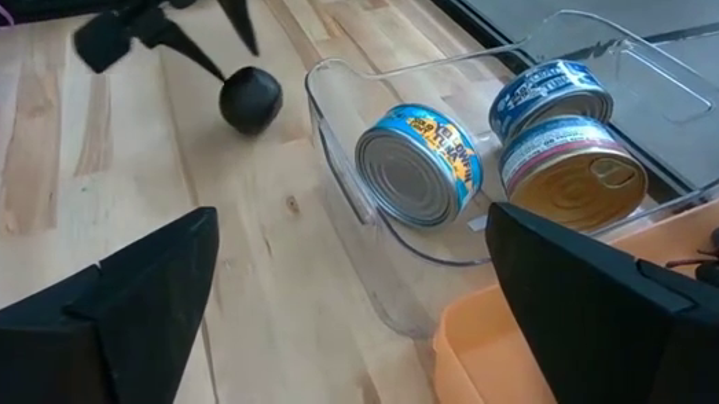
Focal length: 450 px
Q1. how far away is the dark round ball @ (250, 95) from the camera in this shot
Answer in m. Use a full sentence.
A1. The camera is separated from the dark round ball @ (250, 95) by 0.366 m.

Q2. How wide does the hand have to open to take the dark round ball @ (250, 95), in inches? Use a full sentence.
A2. The real width of the dark round ball @ (250, 95) is roughly 2.1 in.

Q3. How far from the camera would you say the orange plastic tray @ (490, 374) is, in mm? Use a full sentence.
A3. The range from the camera to the orange plastic tray @ (490, 374) is 259 mm.

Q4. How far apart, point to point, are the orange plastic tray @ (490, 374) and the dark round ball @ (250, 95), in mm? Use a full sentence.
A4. The Euclidean distance from the orange plastic tray @ (490, 374) to the dark round ball @ (250, 95) measures 259 mm.

